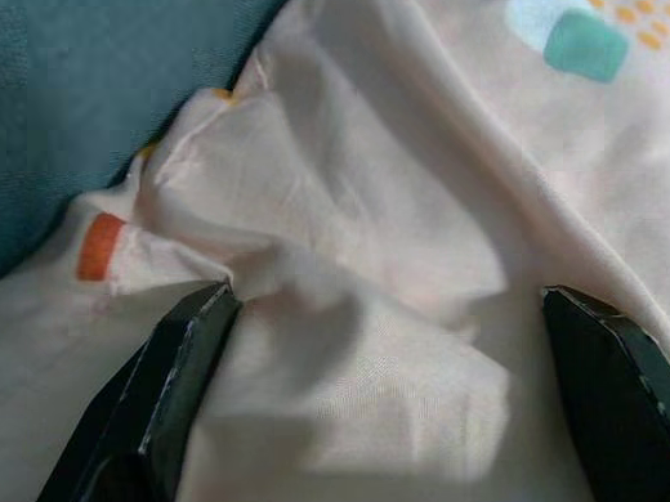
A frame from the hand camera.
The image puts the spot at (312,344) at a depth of 97 millimeters.
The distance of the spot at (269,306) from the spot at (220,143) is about 50 millimeters.
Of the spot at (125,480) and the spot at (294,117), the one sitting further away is the spot at (294,117).
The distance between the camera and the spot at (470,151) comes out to 117 millimeters.
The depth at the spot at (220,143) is 133 millimeters.
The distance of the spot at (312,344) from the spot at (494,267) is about 45 millimeters.
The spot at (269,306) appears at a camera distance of 106 millimeters.
